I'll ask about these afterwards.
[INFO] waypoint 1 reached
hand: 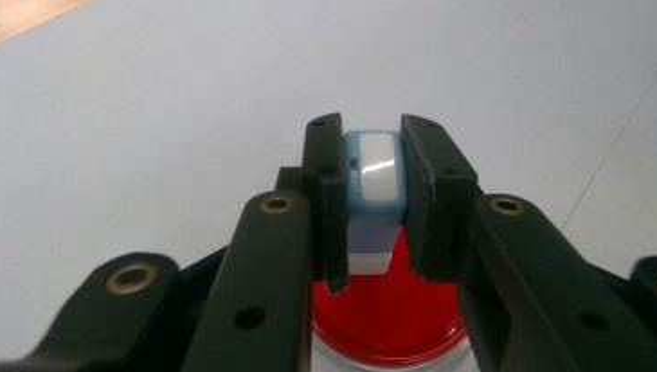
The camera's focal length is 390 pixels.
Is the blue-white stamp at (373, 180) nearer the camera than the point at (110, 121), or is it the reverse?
the blue-white stamp at (373, 180)
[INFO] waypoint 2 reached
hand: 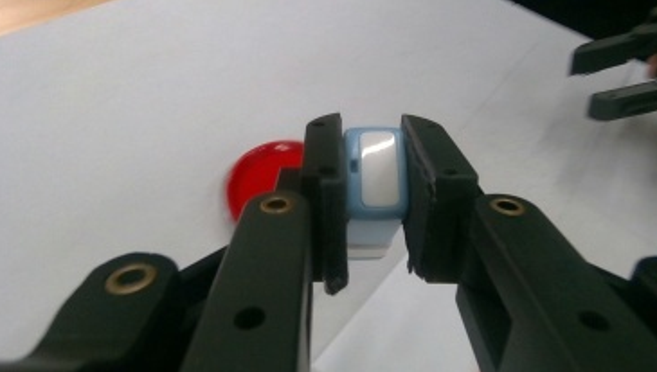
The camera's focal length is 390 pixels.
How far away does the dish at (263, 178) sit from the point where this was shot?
about 229 millimeters
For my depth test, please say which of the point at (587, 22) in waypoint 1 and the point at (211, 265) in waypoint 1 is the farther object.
the point at (587, 22) in waypoint 1
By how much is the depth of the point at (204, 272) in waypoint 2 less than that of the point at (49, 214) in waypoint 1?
94 millimeters
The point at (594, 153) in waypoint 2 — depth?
about 307 millimeters
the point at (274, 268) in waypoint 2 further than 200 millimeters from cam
nope
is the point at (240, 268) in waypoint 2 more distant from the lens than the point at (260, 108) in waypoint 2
nope
